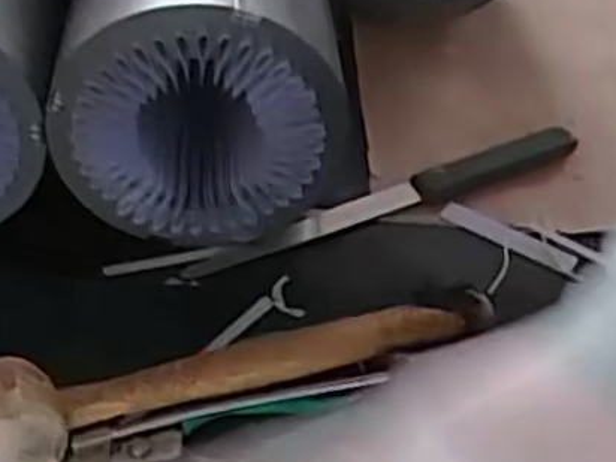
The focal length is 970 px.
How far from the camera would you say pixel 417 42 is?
72.2 cm

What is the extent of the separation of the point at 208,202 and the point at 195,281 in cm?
4.5

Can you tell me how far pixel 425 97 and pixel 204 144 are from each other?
24.2cm

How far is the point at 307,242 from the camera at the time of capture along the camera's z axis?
570mm

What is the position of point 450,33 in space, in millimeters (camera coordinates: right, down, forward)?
(107, -148, 726)

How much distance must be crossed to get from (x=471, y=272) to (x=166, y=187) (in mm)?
185

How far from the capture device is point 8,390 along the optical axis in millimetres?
414

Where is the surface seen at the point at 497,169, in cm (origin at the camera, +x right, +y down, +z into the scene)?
(12.0, -3.9, 61.9)

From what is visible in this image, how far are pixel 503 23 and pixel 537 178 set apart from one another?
15.5 centimetres

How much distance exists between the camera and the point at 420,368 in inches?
10.41

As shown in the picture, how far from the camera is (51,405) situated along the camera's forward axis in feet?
1.382

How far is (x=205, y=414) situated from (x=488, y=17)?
0.407 meters

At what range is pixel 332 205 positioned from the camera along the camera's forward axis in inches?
23.44

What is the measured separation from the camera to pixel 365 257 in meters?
0.571

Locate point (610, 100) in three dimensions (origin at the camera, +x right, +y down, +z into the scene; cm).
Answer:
(20.7, -8.9, 66.8)

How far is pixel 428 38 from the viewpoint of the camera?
28.65 inches

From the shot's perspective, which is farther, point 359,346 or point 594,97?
point 594,97

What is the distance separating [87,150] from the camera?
50.7cm

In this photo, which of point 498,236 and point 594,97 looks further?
point 594,97

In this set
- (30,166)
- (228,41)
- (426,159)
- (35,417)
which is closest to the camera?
(35,417)

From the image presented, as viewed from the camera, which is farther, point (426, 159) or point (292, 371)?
point (426, 159)

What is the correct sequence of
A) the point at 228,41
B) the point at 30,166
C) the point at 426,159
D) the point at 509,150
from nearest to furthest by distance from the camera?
the point at 228,41 → the point at 30,166 → the point at 509,150 → the point at 426,159

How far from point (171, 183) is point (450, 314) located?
0.166 m
